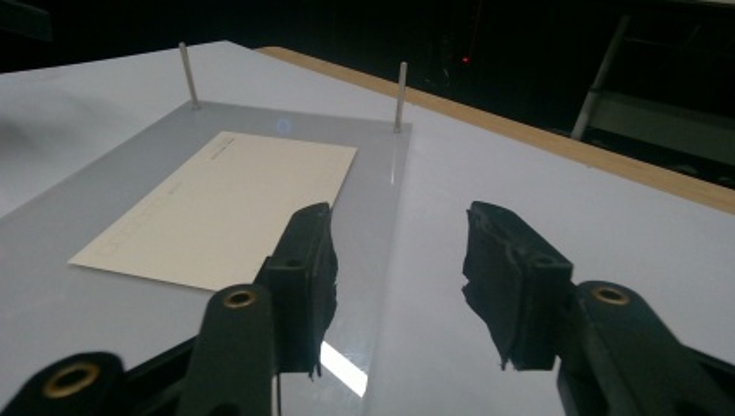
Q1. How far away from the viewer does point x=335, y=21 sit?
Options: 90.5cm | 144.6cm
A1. 144.6cm

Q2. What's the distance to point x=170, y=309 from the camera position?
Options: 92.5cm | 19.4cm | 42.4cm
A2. 19.4cm

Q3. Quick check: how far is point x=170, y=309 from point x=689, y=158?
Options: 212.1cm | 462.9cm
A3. 212.1cm

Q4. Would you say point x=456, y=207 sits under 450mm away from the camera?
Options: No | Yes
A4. Yes

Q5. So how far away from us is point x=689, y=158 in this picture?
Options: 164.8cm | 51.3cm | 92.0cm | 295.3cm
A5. 164.8cm

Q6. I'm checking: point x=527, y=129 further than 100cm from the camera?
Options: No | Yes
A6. No

